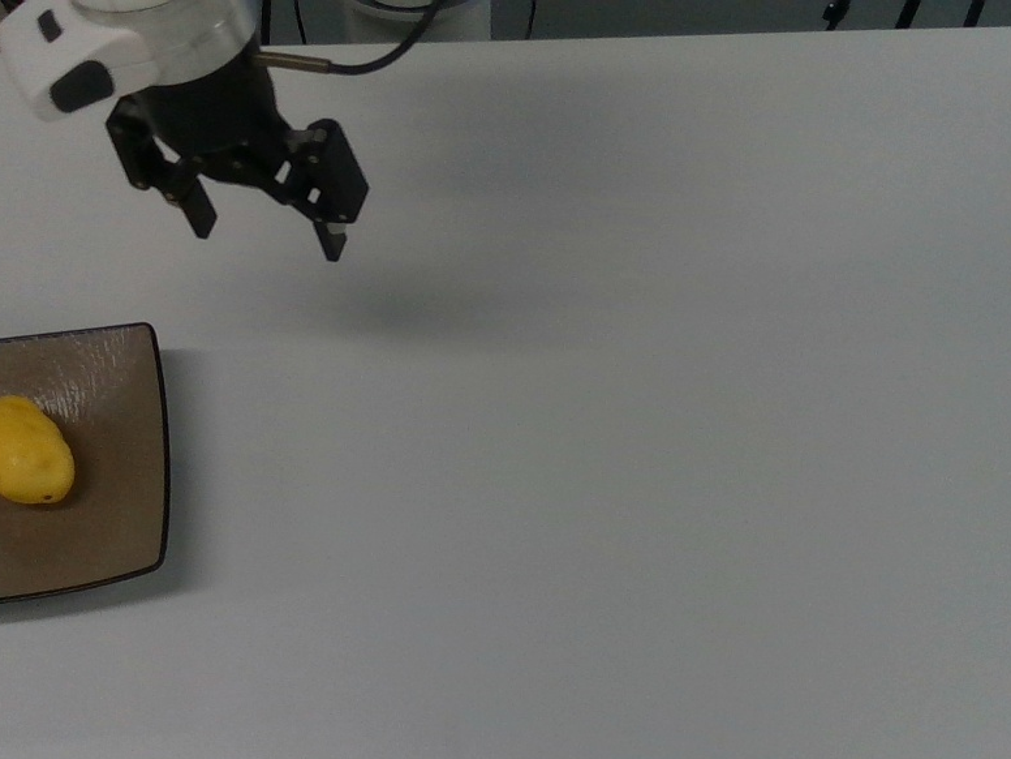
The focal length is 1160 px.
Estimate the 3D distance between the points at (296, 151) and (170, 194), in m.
0.107
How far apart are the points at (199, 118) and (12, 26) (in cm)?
9.8
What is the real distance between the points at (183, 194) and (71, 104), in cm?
15.3
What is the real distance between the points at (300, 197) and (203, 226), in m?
0.103
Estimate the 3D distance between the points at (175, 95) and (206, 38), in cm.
4.2
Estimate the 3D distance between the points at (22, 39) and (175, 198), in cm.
16.1
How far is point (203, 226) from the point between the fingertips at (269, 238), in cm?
4.4
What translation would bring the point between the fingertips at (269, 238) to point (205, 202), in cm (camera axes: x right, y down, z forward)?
-4.1, -2.2, -0.3
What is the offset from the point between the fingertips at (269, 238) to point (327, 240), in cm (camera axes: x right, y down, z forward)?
4.3, 0.8, -3.0
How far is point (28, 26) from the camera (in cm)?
58.0
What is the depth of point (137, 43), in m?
0.563
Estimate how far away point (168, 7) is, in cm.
55.3
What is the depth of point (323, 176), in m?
0.668
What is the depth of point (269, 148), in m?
0.661
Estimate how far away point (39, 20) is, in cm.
57.8
